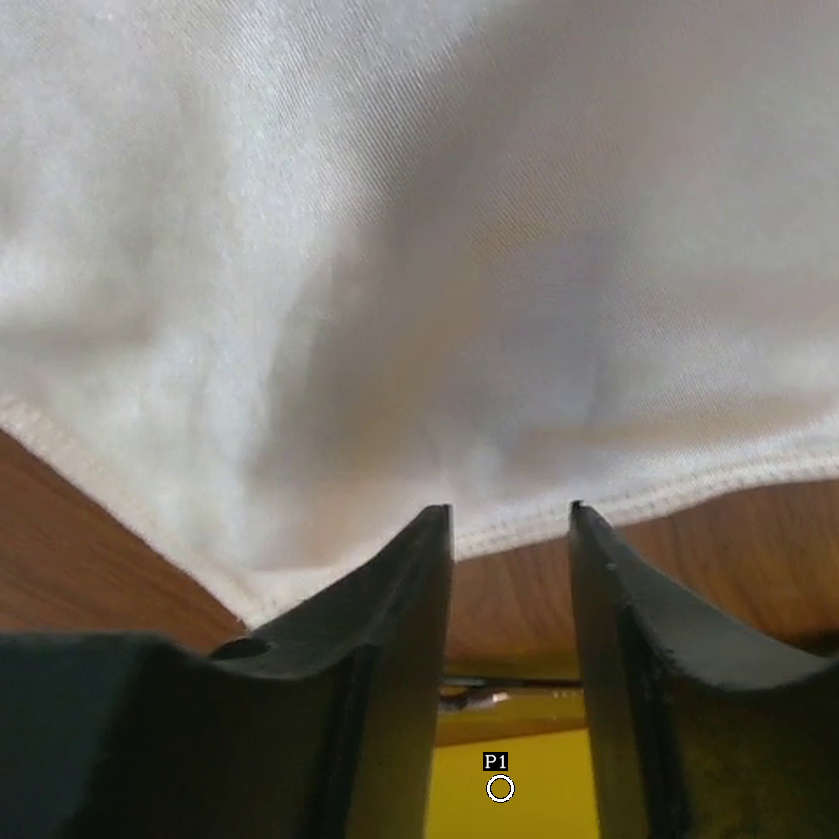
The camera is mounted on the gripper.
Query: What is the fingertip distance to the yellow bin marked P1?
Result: 18.4cm, roughly.
